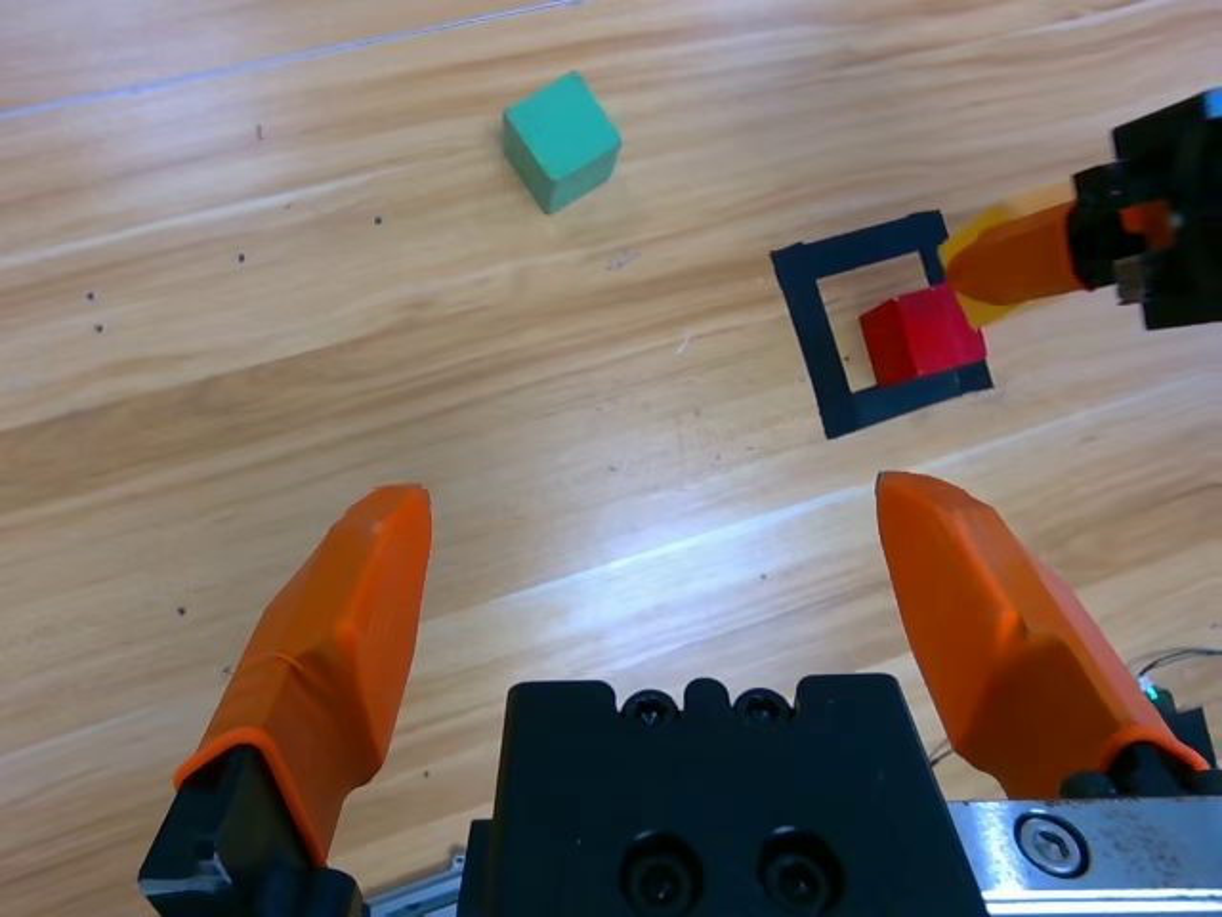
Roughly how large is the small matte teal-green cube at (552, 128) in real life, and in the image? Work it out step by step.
Real span ~ 5.2 cm
Edges: (530, 96), (593, 189)
Span in the image = sqrt((593 - 530)**2 + (189 - 96)**2) = 112 px
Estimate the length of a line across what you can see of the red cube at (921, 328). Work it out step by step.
Real span ~ 4.0 cm
Edges: (912, 292), (933, 373)
Span in the image = sqrt((933 - 912)**2 + (373 - 292)**2) = 84 px
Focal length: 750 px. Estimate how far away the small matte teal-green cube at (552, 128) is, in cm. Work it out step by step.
Distance from the camera = focal length * real span / span in the image = 750 * 5.2 / 112 = 34.8 cm
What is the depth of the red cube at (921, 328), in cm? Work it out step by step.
Distance from the camera = focal length * real span / span in the image = 750 * 4.0 / 84 = 35.7 cm
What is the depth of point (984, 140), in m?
0.415
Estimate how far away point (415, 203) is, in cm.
37.0
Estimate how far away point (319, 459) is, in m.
0.356
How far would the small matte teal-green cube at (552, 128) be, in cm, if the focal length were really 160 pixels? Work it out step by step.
Distance from the camera = focal length * real span / span in the image = 160 * 5.2 / 112 = 7.4 cm
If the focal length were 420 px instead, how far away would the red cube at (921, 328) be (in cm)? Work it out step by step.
Distance from the camera = focal length * real span / span in the image = 420 * 4.0 / 84 = 20.0 cm
